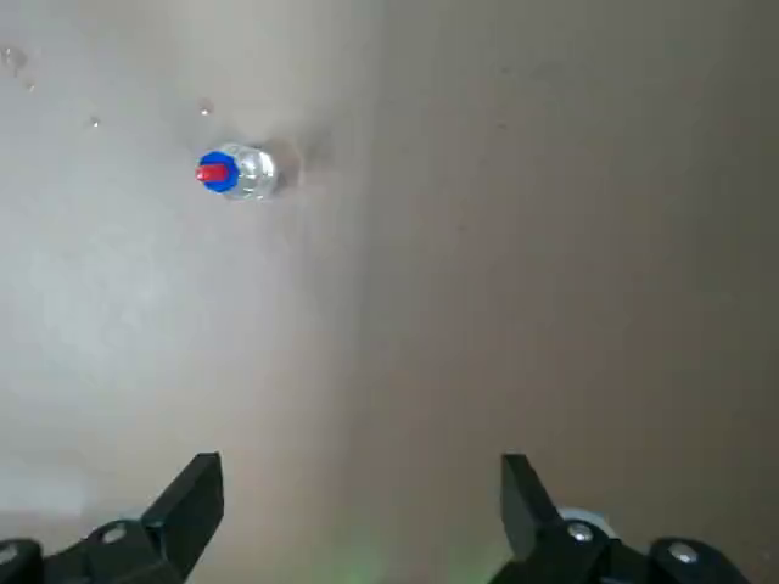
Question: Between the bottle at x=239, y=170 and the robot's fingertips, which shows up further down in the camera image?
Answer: The robot's fingertips.

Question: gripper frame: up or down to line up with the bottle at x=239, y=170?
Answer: Up.

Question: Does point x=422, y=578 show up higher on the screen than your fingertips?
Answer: Nope.

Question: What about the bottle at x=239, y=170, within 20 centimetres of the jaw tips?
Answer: Nope.

